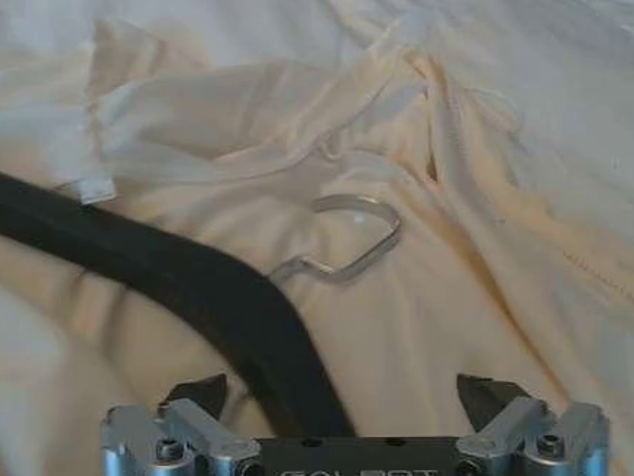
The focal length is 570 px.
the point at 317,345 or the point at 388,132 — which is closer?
the point at 317,345

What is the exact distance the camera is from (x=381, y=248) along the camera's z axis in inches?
11.07

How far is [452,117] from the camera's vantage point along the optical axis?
1.214ft

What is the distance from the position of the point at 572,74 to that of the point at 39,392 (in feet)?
1.680

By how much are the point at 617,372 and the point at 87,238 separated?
0.224 meters

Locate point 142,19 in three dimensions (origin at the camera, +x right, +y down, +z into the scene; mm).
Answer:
(-121, -151, 398)

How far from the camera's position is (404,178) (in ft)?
1.055

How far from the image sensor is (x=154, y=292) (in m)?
0.224

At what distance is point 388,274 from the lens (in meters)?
0.271

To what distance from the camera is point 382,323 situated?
0.250m

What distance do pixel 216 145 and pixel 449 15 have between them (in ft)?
1.195

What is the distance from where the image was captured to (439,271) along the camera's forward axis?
275 millimetres

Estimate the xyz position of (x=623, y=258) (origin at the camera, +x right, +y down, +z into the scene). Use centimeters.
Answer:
(17.5, 1.2, 32.6)

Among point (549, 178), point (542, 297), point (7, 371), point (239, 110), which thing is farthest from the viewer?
point (549, 178)

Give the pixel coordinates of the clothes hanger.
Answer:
(209, 281)

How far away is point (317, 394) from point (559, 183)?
0.276 m

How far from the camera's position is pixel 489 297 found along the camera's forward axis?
26.6 cm

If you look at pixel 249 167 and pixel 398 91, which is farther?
pixel 398 91

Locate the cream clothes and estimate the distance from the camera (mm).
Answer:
(526, 266), 273 mm
